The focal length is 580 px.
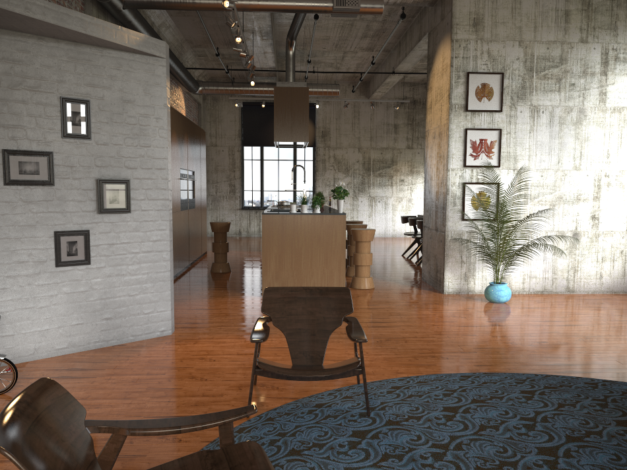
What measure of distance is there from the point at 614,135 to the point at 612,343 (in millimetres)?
4190

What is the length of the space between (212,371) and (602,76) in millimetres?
7450

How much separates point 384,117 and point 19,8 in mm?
16110

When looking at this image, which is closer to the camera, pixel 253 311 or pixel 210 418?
pixel 210 418

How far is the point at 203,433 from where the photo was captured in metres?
3.81

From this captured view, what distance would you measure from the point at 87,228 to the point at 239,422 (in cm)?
278

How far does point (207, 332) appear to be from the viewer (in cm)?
655

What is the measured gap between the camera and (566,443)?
3662 mm

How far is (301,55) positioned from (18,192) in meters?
12.1

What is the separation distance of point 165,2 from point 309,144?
37.0ft

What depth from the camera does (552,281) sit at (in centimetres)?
913

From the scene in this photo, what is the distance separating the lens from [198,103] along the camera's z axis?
18989 millimetres

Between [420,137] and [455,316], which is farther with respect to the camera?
[420,137]

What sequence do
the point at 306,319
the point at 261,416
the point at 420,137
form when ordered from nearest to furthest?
the point at 261,416 < the point at 306,319 < the point at 420,137

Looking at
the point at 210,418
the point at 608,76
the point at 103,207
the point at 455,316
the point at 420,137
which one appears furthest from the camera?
the point at 420,137

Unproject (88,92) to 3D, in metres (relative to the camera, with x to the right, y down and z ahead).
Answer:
(-2.15, -1.36, 5.67)

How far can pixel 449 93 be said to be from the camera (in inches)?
349

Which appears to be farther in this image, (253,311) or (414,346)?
(253,311)

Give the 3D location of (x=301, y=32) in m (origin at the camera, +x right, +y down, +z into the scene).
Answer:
(-0.27, -4.73, 13.85)

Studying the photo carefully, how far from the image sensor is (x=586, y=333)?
21.5ft

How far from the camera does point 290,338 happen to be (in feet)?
15.2

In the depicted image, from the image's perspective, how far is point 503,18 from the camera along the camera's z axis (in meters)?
8.79

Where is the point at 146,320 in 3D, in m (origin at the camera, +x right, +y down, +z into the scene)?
(-1.77, 0.91, 6.22)
